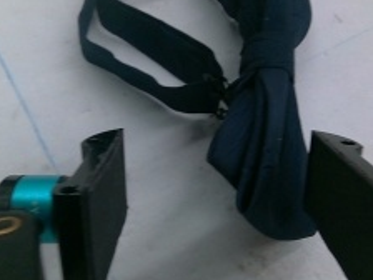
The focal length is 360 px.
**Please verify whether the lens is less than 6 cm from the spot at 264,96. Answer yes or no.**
No.

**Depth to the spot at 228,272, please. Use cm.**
12.0 cm.

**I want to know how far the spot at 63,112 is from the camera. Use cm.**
13.4 cm.

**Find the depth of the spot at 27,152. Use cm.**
12.6 cm.

